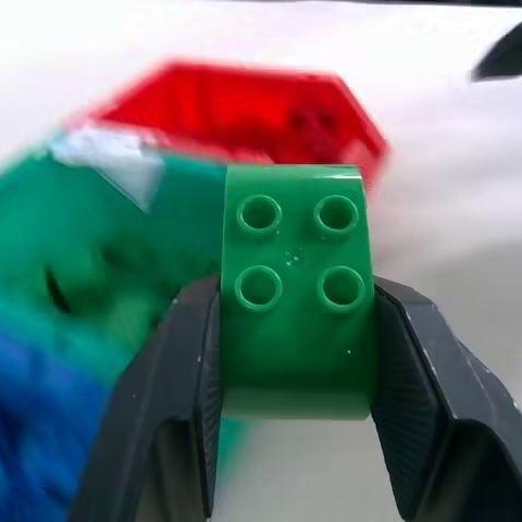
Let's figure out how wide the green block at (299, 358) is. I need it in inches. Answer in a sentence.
To fit around the green block at (299, 358), the fingers should spread 1.1 inches.
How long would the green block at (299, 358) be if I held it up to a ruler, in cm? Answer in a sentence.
The span of the green block at (299, 358) along its longest direction is 5.2 centimeters.
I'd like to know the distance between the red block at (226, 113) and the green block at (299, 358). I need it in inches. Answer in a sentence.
From the red block at (226, 113) to the green block at (299, 358) it is 10.8 inches.
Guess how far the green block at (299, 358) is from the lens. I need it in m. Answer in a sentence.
The camera is separated from the green block at (299, 358) by 0.079 meters.
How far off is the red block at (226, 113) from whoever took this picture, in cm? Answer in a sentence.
The red block at (226, 113) appears at a camera distance of 31.9 centimeters.
